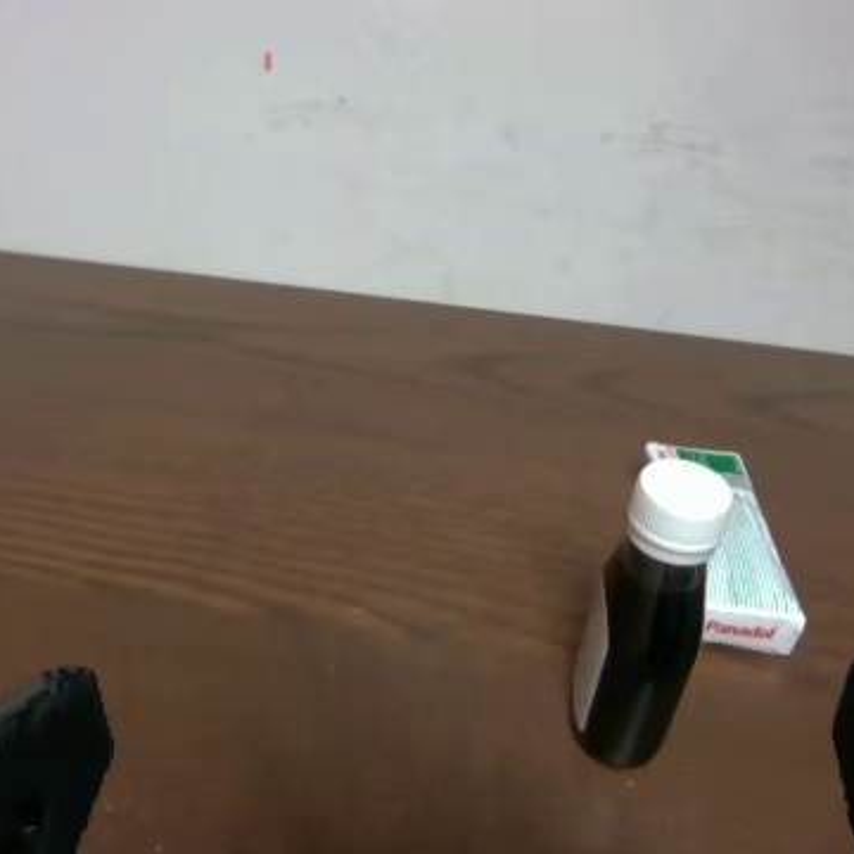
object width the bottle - 3.5 cm.
